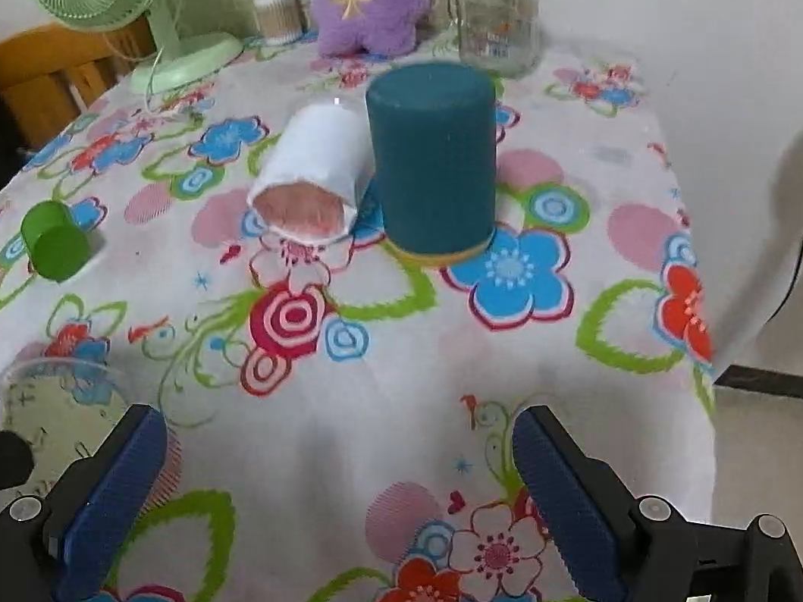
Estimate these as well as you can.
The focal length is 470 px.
Question: In terms of distance to the camera, which is greater: the green cup seen at (54, 239) or the white cup seen at (315, 179)?
Answer: My answer is the green cup.

Question: Depth reading at the teal cup seen at (432, 164)?
Answer: Depth: 0.213 m.

Question: In the real world, how wide is the teal cup seen at (432, 164)?
Answer: 0.061 m wide.

